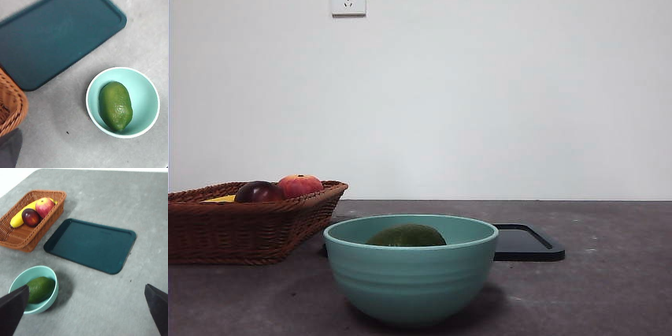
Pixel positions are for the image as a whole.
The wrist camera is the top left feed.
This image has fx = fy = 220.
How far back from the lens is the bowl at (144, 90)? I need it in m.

The bowl at (144, 90) sits about 0.373 m away.

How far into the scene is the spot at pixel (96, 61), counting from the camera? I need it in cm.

Estimated at 43.8 cm.

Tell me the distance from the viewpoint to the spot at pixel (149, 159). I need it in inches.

Roughly 14.4 in from the viewpoint.

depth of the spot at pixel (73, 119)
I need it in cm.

Depth: 39.2 cm.

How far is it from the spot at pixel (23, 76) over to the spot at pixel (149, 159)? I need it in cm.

It comes to 26.7 cm.

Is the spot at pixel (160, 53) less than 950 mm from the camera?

Yes.

